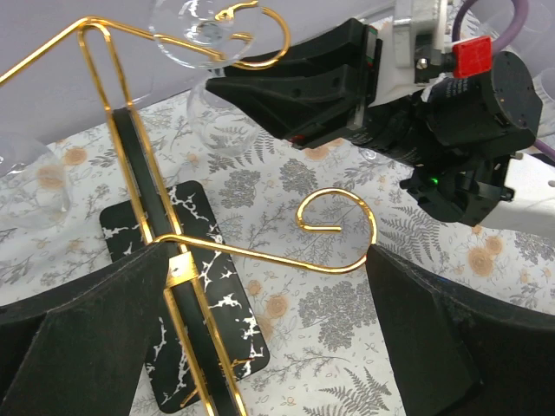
the spot at x=521, y=348 camera depth: 5.9 cm.
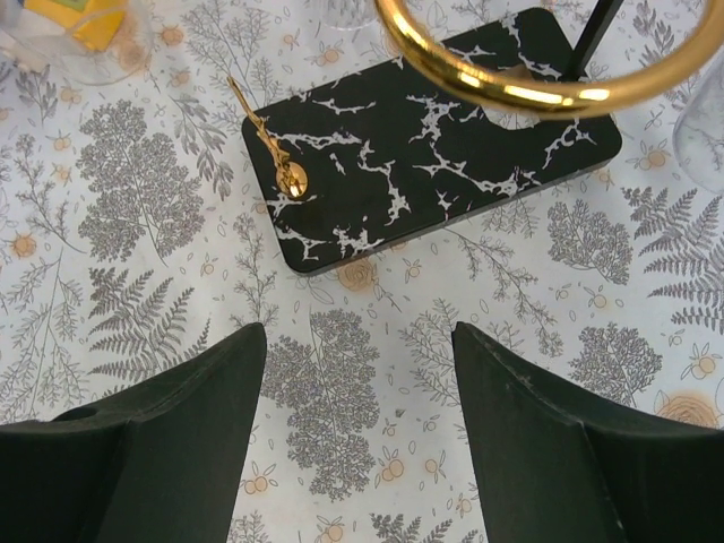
the spot at x=448, y=98 camera depth: 33.9 cm.
